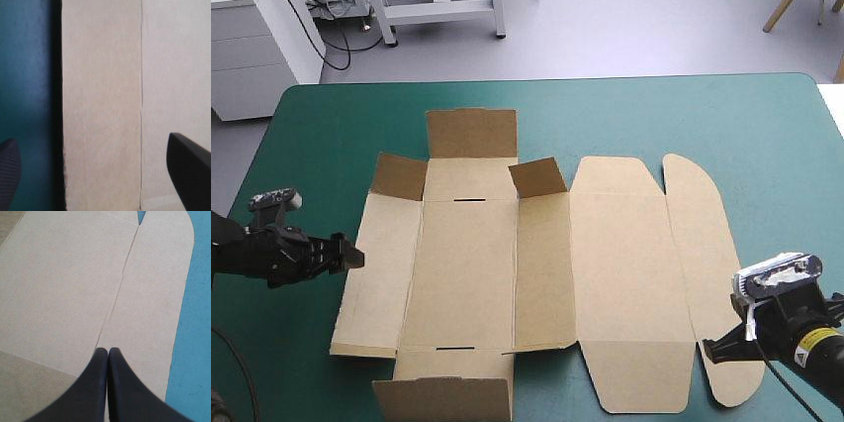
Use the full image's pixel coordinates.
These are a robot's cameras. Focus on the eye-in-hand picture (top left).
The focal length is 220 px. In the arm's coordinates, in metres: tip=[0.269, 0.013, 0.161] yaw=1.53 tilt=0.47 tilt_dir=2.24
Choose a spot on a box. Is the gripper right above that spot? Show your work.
Box: pixel (101, 110)
Where the gripper would land: (56, 122)
Offset right in the image ≈ 0.047 m
Offset up in the image ≈ 0.008 m
Image right, in the arm's axes = (cos(yaw), sin(yaw)) = (cos(1.53), sin(1.53)) = (0.041, 0.999)
Image up, in the arm's axes = (-sin(yaw), cos(yaw)) = (-0.999, 0.041)
Move = offset right × image right + offset up × image up = 0.047 × (0.041, 0.999) + 0.008 × (-0.999, 0.041) = (-0.006, 0.047) m
Goal = tip + move = (0.269, 0.013) + (-0.006, 0.047) = (0.263, 0.060) m
Length of the move = √((-0.006)² + 0.047²) = 0.047 m
Lined up (within 0.02 m)? 0.047 ≥ 0.02, so no
